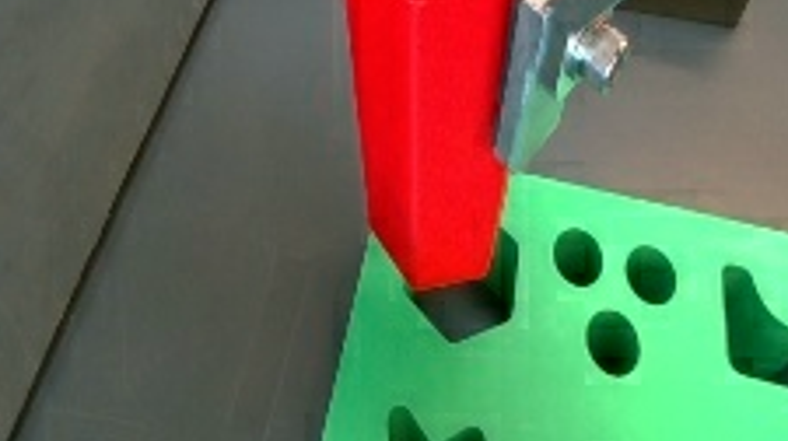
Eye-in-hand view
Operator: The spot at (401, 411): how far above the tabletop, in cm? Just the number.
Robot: 4.4
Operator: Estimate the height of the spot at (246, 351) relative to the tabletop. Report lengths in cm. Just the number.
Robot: 0.0
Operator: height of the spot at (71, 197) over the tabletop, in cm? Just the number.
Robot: 2.1
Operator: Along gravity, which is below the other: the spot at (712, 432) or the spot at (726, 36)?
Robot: spot at (726, 36)
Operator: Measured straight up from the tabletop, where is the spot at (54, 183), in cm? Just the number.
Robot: 3.0
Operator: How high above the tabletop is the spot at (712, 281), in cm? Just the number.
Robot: 4.7
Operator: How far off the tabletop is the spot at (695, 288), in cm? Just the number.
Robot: 4.7
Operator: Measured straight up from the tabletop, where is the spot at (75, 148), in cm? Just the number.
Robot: 2.9
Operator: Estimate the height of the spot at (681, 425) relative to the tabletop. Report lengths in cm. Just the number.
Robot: 4.7
